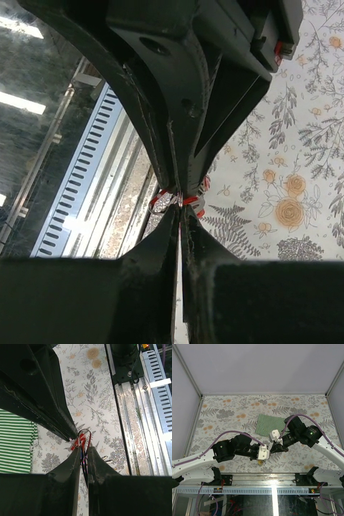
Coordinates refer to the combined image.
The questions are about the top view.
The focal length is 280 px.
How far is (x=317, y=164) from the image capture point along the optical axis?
395mm

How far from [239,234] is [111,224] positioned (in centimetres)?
17.5

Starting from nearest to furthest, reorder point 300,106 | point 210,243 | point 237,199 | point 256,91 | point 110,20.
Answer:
point 110,20 → point 210,243 → point 256,91 → point 237,199 → point 300,106

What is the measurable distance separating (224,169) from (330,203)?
15.5 centimetres

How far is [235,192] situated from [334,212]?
139 millimetres

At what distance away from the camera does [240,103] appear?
14.5 centimetres

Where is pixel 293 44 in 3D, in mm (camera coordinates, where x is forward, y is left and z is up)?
(120, -53, 56)

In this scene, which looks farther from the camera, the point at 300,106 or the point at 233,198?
the point at 300,106

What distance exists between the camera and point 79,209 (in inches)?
15.46

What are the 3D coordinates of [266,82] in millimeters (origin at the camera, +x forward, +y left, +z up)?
(137, -47, 45)

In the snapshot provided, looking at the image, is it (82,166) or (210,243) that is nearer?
(210,243)

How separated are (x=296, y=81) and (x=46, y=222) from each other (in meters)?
0.422

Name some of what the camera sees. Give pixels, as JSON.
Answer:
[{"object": "thin silver keyring", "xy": [180, 202]}]

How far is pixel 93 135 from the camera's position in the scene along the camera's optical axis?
1.369ft

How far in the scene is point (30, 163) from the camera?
0.410m

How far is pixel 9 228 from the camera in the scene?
1.278 ft

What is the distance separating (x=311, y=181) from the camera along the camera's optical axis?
390 mm

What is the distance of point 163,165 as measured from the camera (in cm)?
14.6
